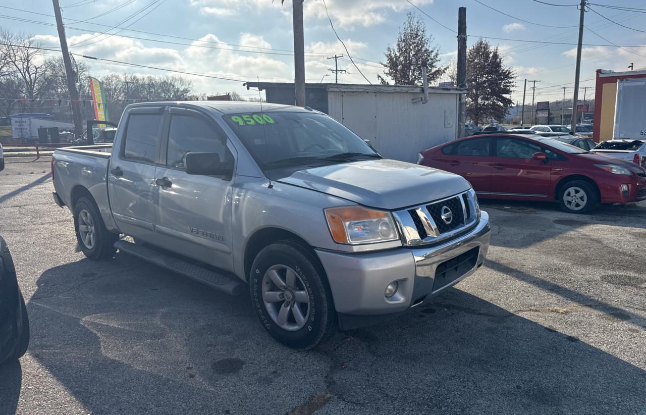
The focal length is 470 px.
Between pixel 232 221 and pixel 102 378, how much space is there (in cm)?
146

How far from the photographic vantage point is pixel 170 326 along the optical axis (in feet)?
13.3

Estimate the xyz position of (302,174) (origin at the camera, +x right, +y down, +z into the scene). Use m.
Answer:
(-0.17, -0.26, 3.73)

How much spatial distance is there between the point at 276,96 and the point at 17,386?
41.5 ft

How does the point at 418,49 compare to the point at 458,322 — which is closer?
the point at 458,322

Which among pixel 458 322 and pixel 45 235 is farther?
pixel 45 235

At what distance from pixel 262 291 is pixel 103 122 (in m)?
4.21

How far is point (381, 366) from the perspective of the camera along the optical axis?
3.37 meters

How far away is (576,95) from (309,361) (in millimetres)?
29666

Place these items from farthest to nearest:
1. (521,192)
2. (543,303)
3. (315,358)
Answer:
(521,192), (543,303), (315,358)

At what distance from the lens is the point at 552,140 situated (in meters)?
9.53

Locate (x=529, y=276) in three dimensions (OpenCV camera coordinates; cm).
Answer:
(226, 76, 514)

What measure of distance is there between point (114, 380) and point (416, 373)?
6.77ft

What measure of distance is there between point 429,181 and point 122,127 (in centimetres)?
359

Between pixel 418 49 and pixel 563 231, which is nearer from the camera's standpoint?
pixel 563 231

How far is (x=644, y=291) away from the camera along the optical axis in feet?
15.2

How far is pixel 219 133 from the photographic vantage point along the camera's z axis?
4.16 m

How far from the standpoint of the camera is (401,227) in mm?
3266

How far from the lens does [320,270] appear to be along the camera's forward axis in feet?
10.8

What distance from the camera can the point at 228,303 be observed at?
459cm

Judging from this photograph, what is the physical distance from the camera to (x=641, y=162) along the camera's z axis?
10.4 m

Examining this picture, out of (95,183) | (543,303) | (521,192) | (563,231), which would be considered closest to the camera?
(543,303)

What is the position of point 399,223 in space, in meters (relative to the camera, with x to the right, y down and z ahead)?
(0.53, 0.11, 3.27)
